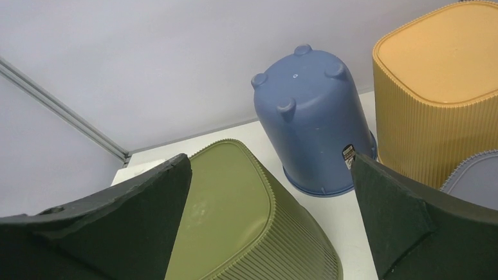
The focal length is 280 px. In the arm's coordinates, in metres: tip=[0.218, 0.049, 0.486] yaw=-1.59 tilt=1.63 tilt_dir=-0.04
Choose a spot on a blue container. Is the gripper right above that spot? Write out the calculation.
Blue container: at (307, 105)
Going straight down, the gripper lands at: (341, 259)
Gap right in the image ≈ -0.022 m
Gap up in the image ≈ 0.262 m
Image right, in the arm's axes = (cos(yaw), sin(yaw)) = (cos(-1.59), sin(-1.59)) = (-0.019, -1.000)
Image up, in the arm's axes = (-sin(yaw), cos(yaw)) = (1.000, -0.019)
Move = gap right × image right + gap up × image up = -0.022 × (-0.019, -1.000) + 0.262 × (1.000, -0.019) = (0.262, 0.017) m
New position = tip + move = (0.218, 0.049) + (0.262, 0.017) = (0.480, 0.066) m
Length of the move = √(0.262² + 0.017²) = 0.263 m
Lined up (within 0.02 m)? 0.263 ≥ 0.02, so no
